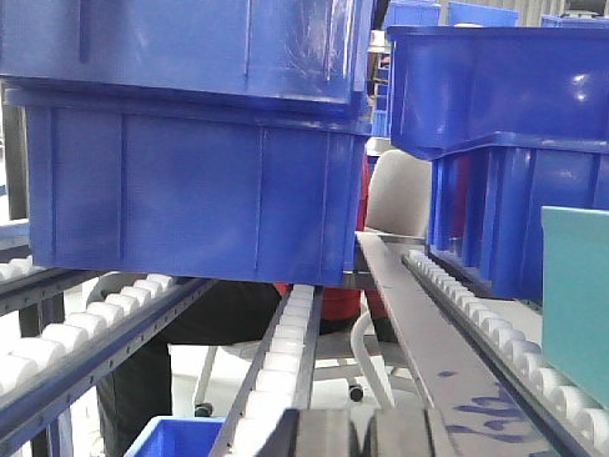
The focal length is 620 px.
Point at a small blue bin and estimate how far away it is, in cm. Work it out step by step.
Pixel: (152, 186)
Endpoints: (29, 177), (358, 201)
Span in the image = √((358 - 29)² + (201 - 177)²) = 330 px
Physical span ≈ 31.8 cm
Depth = focal length · physical span / span in the image = 620 · 31.8 / 330 = 59.7 cm
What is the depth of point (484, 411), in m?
0.33
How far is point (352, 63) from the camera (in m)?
0.56
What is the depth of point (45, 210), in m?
0.61
